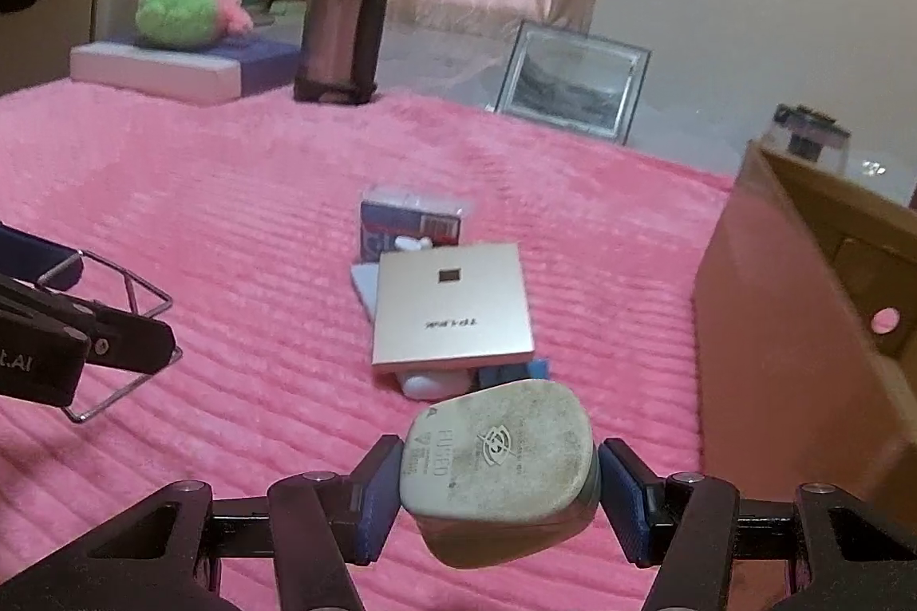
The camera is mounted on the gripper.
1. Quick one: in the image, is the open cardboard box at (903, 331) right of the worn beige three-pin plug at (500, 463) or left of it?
right
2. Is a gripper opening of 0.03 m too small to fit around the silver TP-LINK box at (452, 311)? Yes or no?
yes
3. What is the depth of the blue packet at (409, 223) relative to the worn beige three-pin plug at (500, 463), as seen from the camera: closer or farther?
farther
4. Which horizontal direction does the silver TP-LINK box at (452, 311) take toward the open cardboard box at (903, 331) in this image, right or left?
right
